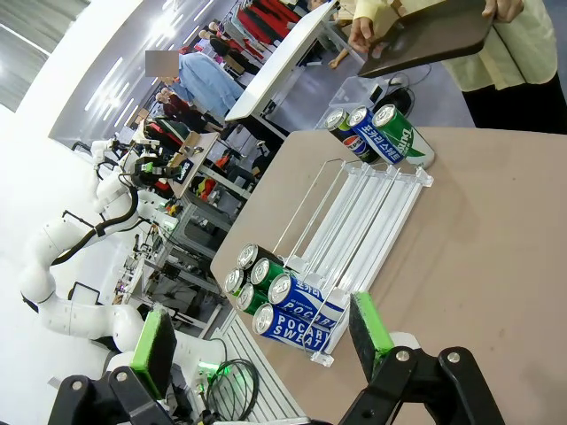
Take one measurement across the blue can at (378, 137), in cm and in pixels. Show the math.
True size ≈ 13.8 cm
Edges: (352, 111), (401, 160)
Apparent size = √((401 − 352)² + (160 − 111)²) = 69 px
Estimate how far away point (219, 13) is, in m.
4.604
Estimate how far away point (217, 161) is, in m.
4.139
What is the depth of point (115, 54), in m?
4.038
